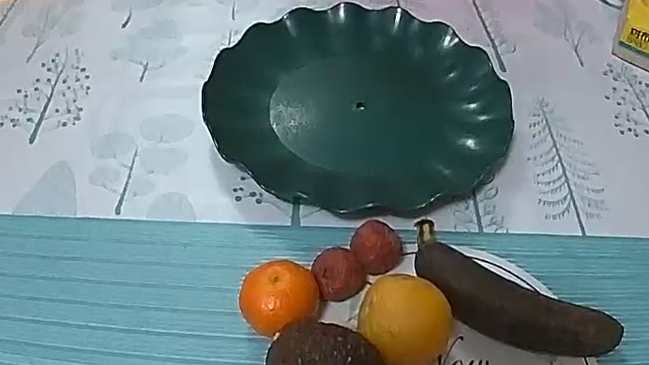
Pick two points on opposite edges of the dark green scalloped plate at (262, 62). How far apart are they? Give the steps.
Real span ≈ 24.1 cm
Edge pixels: (201, 113), (512, 108)
Span in the image = sqrt((512 - 201)^2 + (113 - 108)^2) = 311 px
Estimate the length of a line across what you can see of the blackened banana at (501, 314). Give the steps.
Real span ≈ 3.9 cm
Edge pixels: (490, 338), (520, 278)
Span in the image = sqrt((520 - 490)^2 + (338 - 278)^2) = 67 px
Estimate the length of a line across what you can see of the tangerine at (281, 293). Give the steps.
Real span ≈ 4.6 cm
Edge pixels: (240, 312), (314, 279)
Span in the image = sqrt((314 - 240)^2 + (312 - 279)^2) = 81 px
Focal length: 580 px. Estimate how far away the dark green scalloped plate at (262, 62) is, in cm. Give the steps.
Distance from the camera = focal length * real span / span in the image = 580 * 24.1 / 311 = 44.9 cm
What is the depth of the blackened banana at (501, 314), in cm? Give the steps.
Distance from the camera = focal length * real span / span in the image = 580 * 3.9 / 67 = 33.8 cm
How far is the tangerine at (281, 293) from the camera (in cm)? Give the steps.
Distance from the camera = focal length * real span / span in the image = 580 * 4.6 / 81 = 32.9 cm
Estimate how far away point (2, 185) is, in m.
0.421
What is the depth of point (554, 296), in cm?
35.1
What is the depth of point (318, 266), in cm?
34.5
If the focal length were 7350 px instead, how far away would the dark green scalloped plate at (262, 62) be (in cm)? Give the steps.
Distance from the camera = focal length * real span / span in the image = 7350 * 24.1 / 311 = 569.6 cm
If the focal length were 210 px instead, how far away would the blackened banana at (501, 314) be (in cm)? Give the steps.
Distance from the camera = focal length * real span / span in the image = 210 * 3.9 / 67 = 12.2 cm
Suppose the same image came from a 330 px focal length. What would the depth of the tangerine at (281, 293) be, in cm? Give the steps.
Distance from the camera = focal length * real span / span in the image = 330 * 4.6 / 81 = 18.7 cm
